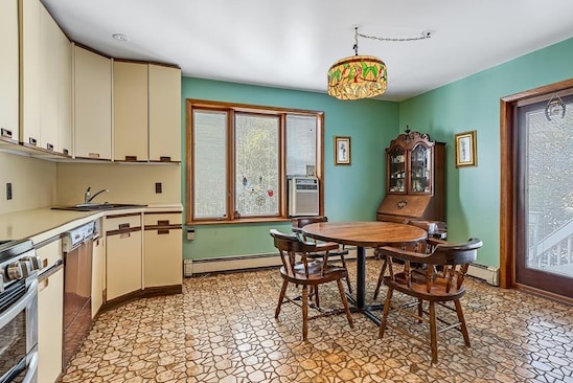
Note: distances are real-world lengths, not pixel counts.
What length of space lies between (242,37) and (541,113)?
10.4ft

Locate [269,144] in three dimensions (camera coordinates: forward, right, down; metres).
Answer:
(4.30, -0.25, -0.67)

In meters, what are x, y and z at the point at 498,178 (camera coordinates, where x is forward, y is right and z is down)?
(3.47, 2.43, -0.15)

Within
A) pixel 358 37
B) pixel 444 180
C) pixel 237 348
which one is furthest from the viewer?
pixel 444 180

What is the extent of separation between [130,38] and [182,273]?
8.08 feet

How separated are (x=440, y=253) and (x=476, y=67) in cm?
278

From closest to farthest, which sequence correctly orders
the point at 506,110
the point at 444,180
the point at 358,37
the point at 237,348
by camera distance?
the point at 237,348 < the point at 358,37 < the point at 506,110 < the point at 444,180

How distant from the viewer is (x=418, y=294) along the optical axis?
2003 millimetres

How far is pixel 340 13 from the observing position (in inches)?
94.5

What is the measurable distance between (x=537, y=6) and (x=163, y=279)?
4.07 metres

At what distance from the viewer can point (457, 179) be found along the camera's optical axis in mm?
3996

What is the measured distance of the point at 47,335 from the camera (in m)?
1.55

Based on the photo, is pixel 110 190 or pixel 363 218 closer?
pixel 110 190

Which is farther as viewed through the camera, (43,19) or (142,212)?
(142,212)

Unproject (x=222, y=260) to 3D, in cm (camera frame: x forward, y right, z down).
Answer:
(392, -85, 90)

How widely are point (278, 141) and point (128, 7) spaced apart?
2.40 metres

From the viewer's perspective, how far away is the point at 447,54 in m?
3.21

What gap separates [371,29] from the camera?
267 centimetres

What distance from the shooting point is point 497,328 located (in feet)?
7.87

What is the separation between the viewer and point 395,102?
16.2ft

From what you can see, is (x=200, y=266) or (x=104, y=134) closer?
(x=104, y=134)

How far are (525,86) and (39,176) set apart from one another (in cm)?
488

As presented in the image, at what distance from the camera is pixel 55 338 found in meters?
1.66
